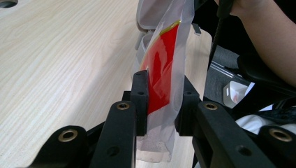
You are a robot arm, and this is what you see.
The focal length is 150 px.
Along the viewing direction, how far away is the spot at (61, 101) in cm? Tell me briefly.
27.4 cm, roughly.
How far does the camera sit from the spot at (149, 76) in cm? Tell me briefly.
It's roughly 10.1 cm from the lens.
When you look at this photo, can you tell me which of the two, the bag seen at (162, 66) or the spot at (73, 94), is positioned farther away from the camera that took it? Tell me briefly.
The spot at (73, 94).
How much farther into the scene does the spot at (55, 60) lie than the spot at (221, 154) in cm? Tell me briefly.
Close to 25.6 cm.
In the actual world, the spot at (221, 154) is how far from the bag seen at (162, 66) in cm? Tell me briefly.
That's roughly 5.4 cm.
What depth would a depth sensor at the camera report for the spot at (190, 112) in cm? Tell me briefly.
Maybe 8.6 cm.
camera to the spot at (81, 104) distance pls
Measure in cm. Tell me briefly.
Its depth is about 28.1 cm.
